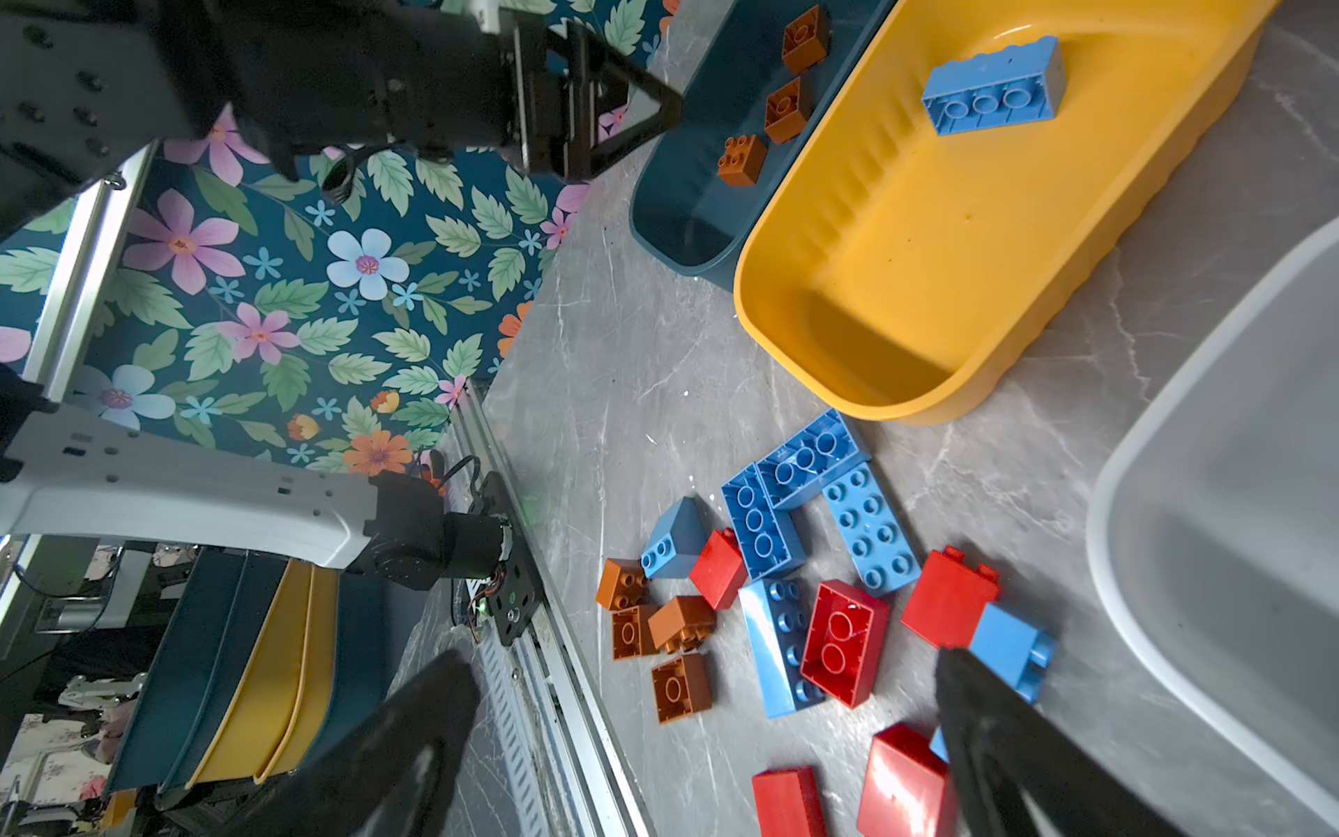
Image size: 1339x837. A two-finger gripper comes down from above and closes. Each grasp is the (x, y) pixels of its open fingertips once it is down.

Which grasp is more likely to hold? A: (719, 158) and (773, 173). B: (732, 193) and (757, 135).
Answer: B

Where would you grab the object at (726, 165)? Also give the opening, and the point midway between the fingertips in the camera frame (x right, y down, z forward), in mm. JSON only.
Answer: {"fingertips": [[729, 209], [759, 121]], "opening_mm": 76, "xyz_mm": [47, -196, 406]}

